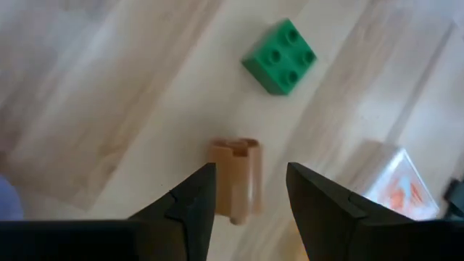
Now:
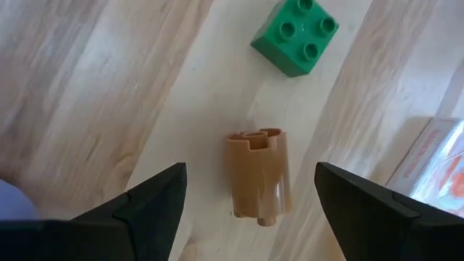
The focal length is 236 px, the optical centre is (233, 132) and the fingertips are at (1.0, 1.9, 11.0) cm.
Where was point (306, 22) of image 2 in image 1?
[291, 52]
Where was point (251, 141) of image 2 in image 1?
[234, 150]
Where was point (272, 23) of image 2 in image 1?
[263, 48]
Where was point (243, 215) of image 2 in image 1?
[217, 213]
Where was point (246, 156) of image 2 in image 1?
[228, 162]
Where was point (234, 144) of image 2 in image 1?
[219, 150]
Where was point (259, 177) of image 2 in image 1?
[236, 181]
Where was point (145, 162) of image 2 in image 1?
[131, 157]
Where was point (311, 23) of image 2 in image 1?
[295, 54]
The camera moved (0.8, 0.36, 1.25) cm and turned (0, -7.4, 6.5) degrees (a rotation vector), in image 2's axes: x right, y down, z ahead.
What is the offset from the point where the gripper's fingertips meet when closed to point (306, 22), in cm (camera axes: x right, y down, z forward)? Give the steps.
Match in image 1: (291, 52)
Lens distortion: small
With the camera's turn undone = (291, 52) rotated by (0, 7.4, -6.5) degrees = (314, 41)
Parallax in y = 41 − 22 = 19 px
Pixels from centre = 41 − 132 = -91 px
Depth = (focal length × move down − pixels from centre × move ahead) / parallax = (236 × 0.36 − (-91) × 1.25) / 19 = (84.96 − (-113.75)) / 19 = 198.71 / 19 = 10.5 cm
Right of the camera = (x − centre x) × depth / focal length = (306 − 233) × 10.5 / 236 = 3.2 cm
Down from the camera = (y − centre y) × depth / focal length = (22 − 132) × 10.5 / 236 = -4.9 cm
Offset = (right, down, depth) − fingertips = (3.2, -4.9, 10.5) − (1.0, 1.9, 11.0) = (2.2, -6.8, -0.5) cm
Between the fingers? no
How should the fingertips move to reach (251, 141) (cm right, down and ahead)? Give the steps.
Match in image 1: (234, 150)
Lens distortion: small, but the parallax is too slight for a reliable depth
Depth by eye ≈ 10.8 cm
Right of the camera = (x − centre x) × depth / focal length = (251 − 233) × 10.8 / 236 = 0.8 cm
Down from the camera = (y − centre y) × depth / focal length = (141 − 132) × 10.8 / 236 = 0.4 cm
Offset = (right, down, depth) − fingertips = (0.8, 0.4, 10.8) − (1.0, 1.9, 11.0) = (-0.2, -1.5, -0.2) cm
Between the fingers? maybe
